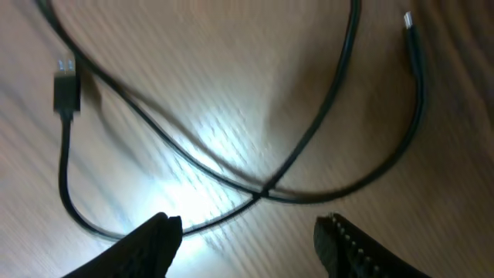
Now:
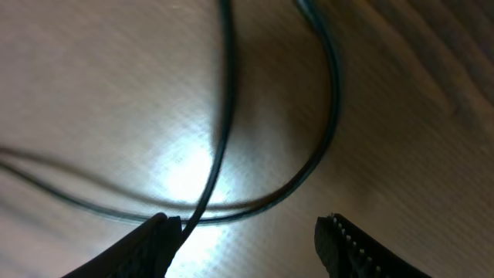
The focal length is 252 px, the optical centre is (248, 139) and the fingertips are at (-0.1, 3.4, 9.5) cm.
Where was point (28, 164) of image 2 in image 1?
[144, 106]
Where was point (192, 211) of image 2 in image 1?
[260, 187]
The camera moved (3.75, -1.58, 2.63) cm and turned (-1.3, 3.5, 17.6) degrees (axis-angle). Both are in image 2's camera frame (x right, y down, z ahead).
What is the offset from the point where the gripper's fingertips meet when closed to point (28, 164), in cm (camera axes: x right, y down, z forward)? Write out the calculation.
Match in image 1: (144, 106)
Lens distortion: small
Corrected for the turn = (144, 106) rotated by (1.3, -3.5, -17.6) degrees = (119, 136)
Disparity in x = 119 - 28 = 91 px
Pixels from centre = 119 - 248 = -129 px
Depth = (focal length · move right - pixels from centre · move ahead) / disparity = (252 · 3.75 - (-129) · 2.63) / 91 = (945 - (-339.27)) / 91 = 1284.27 / 91 = 14.1 cm
Right of the camera ≈ -12.5 cm
Down from the camera ≈ 1.5 cm
Offset = (right, down, depth) - fingertips = (-12.5, 1.5, 14.1) - (-0.1, 3.4, 9.5) = (-12.4, -1.9, 4.6) cm
Between the fingers? no
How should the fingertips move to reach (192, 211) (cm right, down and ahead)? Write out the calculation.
Match in image 1: (260, 187)
Lens distortion: small
Corrected for the turn = (260, 187) rotated by (1.3, -3.5, -17.6) degrees = (258, 178)
Disparity in x = 258 - 192 = 66 px
Pixels from centre = 258 - 248 = 10 px
Depth = (focal length · move right - pixels from centre · move ahead) / disparity = (252 · 3.75 - 10 · 2.63) / 66 = (945 - 26.3) / 66 = 918.7 / 66 = 13.9 cm
Right of the camera = (x - centre x) · depth / focal length = (192 - 248) · 13.9 / 252 = -3.1 cm
Down from the camera = (y - centre y) · depth / focal length = (211 - 139) · 13.9 / 252 = 4.0 cm
Offset = (right, down, depth) - fingertips = (-3.1, 4.0, 13.9) - (-0.1, 3.4, 9.5) = (-3.0, 0.6, 4.4) cm
Between the fingers? no
